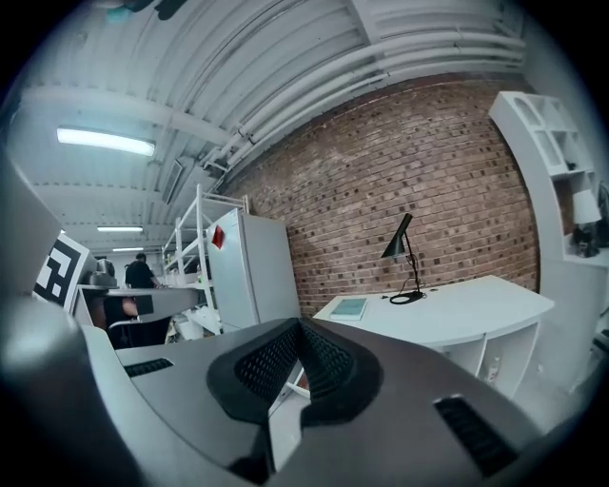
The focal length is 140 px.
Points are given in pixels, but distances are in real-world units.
distance from point (201, 221) to point (261, 256):
67.5 cm.
3D distance between point (413, 170) and point (318, 204):
78.9 cm.
point (338, 139) distance from viewpoint:
108.0 cm.
point (378, 199) depth (from camera):
95.7 cm.
sensor-to-point (201, 221) distance:
110.7 cm.
point (307, 198) to point (378, 199) dist:
59.8 cm.
larger camera distance point (318, 204) or point (413, 170):
Point (318, 204).
